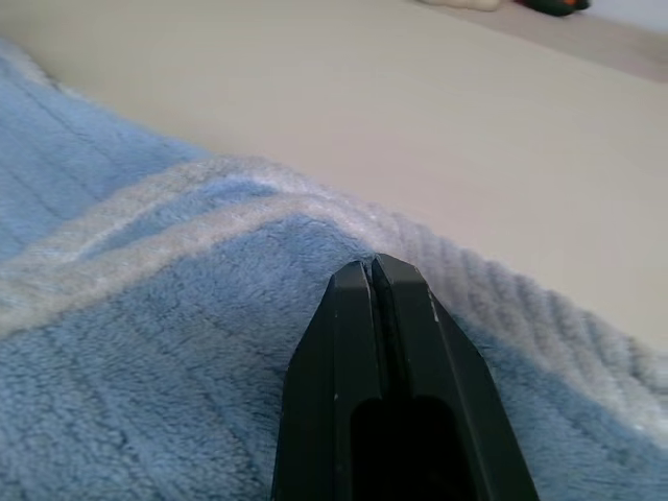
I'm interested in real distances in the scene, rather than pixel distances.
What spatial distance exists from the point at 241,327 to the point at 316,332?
0.02 m

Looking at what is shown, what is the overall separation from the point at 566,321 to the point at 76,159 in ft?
0.44

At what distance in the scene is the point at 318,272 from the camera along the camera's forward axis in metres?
0.10

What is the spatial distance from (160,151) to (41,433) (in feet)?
0.25

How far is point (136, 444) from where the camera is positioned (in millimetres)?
68

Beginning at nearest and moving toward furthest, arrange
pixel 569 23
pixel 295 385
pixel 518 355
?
pixel 295 385 < pixel 518 355 < pixel 569 23

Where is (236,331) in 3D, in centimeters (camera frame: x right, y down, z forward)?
(-1.9, 1.7, 8.5)

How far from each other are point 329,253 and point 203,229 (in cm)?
3.1

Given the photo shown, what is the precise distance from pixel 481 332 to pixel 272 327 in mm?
45

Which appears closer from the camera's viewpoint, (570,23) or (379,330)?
(379,330)

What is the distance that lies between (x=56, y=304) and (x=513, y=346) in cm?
9.3

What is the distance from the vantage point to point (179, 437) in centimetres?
7.0

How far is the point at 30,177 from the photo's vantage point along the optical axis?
11.6cm

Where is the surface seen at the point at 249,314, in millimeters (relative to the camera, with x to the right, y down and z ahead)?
(-17, 14, 88)

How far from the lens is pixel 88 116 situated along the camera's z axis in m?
0.13

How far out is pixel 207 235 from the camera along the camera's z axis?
3.83 inches

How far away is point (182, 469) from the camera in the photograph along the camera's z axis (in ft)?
0.22

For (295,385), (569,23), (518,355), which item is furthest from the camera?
(569,23)

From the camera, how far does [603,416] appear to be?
0.07 metres

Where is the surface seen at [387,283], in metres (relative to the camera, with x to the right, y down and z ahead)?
(0.011, 0.006, 0.078)

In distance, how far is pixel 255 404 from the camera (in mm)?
75

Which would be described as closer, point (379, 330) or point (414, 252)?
point (379, 330)

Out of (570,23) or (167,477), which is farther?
(570,23)
